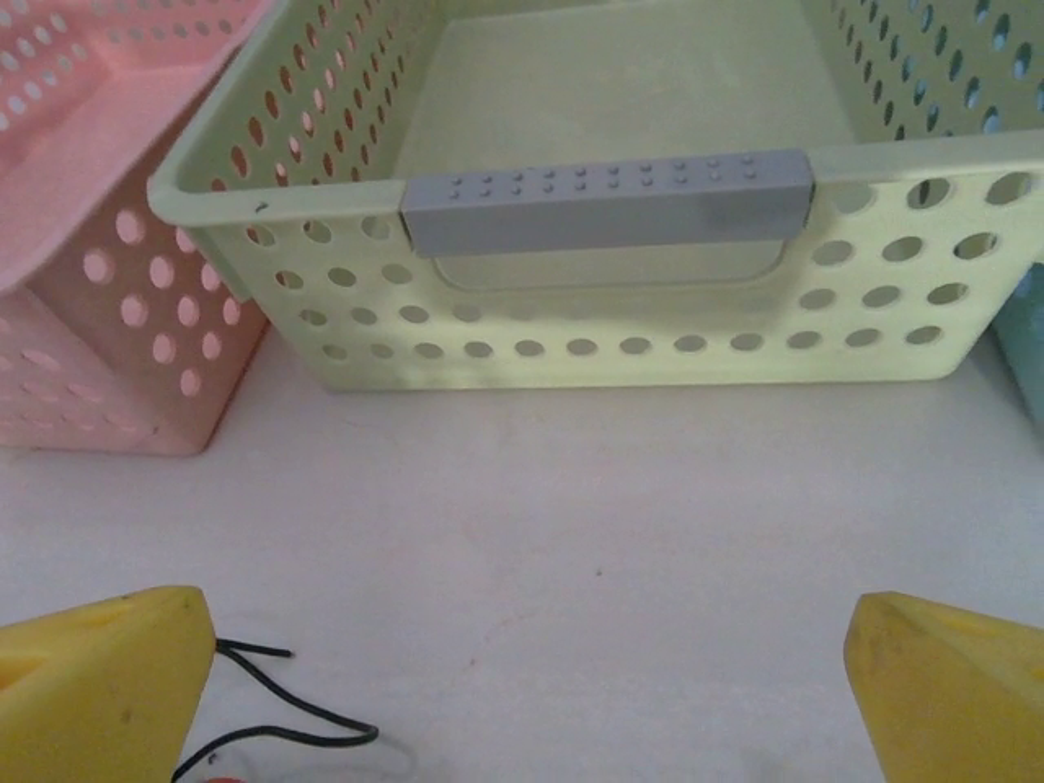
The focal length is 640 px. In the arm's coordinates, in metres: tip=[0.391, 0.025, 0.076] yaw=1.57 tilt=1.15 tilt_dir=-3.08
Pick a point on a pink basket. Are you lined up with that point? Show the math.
Pink basket: at (128, 343)
Spot straight below the gripper: (563, 717)
Offset right in the picture ≈ -0.109 m
Offset up in the picture ≈ 0.082 m
Picture right, in the arm's axes = (cos(yaw), sin(yaw)) = (cos(1.57), sin(1.57)) = (0.001, 1.000)
Picture up, in the arm's axes = (-sin(yaw), cos(yaw)) = (-1.000, 0.001)
Move = offset right × picture right + offset up × picture up = -0.109 × (0.001, 1.000) + 0.082 × (-1.000, 0.001) = (-0.082, -0.109) m
New position = tip + move = (0.391, 0.025) + (-0.082, -0.109) = (0.309, -0.084) m
Distance to move = √((-0.082)² + (-0.109)²) = 0.136 m
Lined up (within 0.02 m)? 0.136 ≥ 0.02, so no
